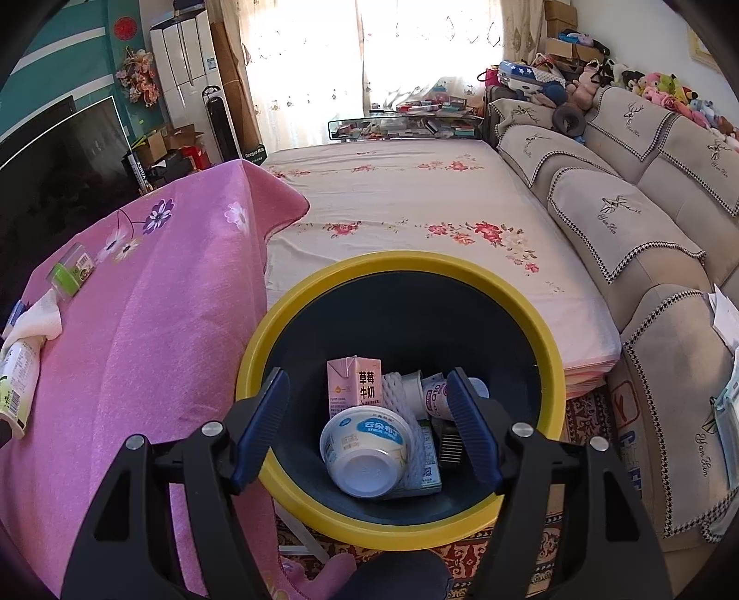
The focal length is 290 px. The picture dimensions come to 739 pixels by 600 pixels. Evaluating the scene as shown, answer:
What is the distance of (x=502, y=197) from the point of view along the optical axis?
3.982 ft

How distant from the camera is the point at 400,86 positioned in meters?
1.96

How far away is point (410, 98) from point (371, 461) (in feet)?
8.78

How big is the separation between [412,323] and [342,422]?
117mm

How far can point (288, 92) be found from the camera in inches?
76.40

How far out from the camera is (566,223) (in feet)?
2.93

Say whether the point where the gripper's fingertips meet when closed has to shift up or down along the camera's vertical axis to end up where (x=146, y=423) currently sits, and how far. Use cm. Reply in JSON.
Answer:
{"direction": "down", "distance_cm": 3.4}

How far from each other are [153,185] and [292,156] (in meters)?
1.06

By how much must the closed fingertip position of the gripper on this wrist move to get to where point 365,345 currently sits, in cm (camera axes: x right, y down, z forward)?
(-0.2, 0.8, 15.9)

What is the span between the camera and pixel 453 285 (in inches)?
9.45

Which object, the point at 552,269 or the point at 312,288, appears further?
the point at 552,269

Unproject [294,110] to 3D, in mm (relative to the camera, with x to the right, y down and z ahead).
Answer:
(-650, -1719, 2071)

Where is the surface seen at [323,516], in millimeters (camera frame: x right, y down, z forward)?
(-24, 116, 120)

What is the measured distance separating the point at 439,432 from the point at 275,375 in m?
0.25

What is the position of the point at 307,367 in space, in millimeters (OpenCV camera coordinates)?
(-56, 62, 259)

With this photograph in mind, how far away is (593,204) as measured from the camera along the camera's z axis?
72.7cm

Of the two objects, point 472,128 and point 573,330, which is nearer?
point 573,330

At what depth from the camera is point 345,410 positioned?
0.823 ft

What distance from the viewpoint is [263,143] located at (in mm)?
2264

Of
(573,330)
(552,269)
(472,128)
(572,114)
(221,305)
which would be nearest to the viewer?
(221,305)

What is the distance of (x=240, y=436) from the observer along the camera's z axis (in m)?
0.07

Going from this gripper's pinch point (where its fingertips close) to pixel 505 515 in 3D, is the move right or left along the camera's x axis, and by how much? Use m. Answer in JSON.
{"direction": "right", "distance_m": 0.029}

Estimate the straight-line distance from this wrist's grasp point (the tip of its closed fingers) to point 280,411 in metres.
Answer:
0.04

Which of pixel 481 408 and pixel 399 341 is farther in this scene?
pixel 399 341

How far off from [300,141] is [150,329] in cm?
264.1

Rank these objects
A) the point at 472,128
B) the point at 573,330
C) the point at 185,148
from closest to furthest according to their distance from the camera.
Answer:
the point at 573,330 → the point at 185,148 → the point at 472,128

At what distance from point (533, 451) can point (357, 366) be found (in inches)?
8.56
